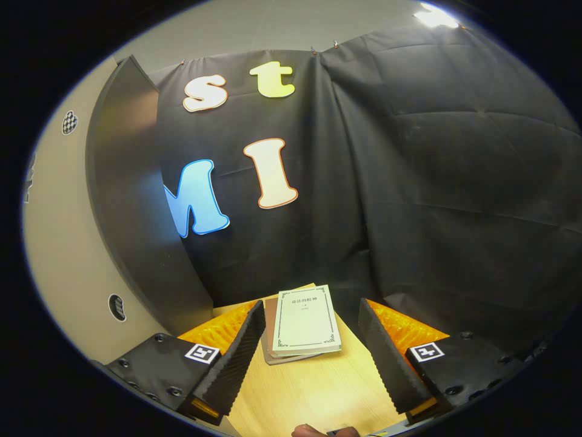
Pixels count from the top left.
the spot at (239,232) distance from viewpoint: 74 cm
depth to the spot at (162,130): 57 cm
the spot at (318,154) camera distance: 77 cm
